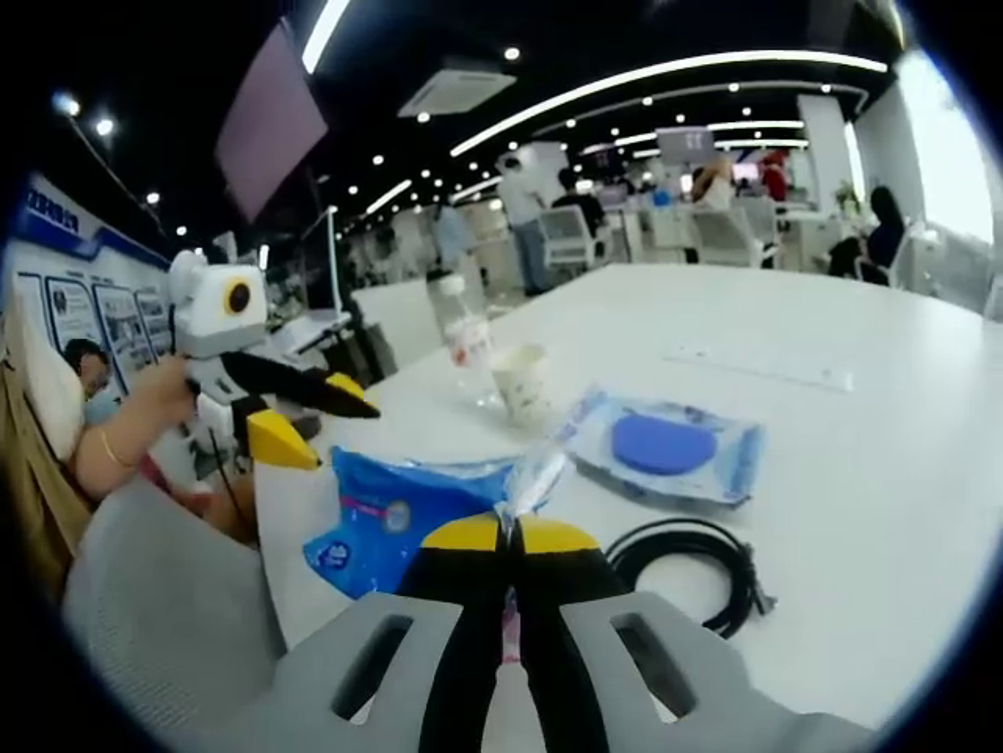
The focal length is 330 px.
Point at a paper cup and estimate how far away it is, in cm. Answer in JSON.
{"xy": [517, 367], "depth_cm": 38.6}
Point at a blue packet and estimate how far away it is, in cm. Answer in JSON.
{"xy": [398, 502], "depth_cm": 15.0}
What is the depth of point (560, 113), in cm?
395.6
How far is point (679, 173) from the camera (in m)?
2.45
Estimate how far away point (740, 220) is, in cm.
148.2
